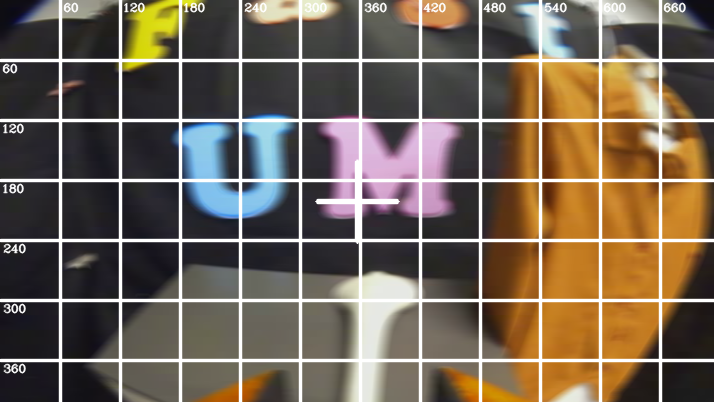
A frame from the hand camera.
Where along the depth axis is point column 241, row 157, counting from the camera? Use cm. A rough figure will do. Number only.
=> 75
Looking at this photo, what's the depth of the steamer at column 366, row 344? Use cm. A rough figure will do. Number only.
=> 29
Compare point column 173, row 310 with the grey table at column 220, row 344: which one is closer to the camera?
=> grey table at column 220, row 344
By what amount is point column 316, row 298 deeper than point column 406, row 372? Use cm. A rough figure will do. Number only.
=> 14
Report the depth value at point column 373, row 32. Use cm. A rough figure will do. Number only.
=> 70
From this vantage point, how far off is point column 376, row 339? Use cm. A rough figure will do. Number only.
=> 30
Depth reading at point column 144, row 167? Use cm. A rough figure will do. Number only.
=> 70
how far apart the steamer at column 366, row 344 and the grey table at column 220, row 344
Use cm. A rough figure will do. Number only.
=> 18
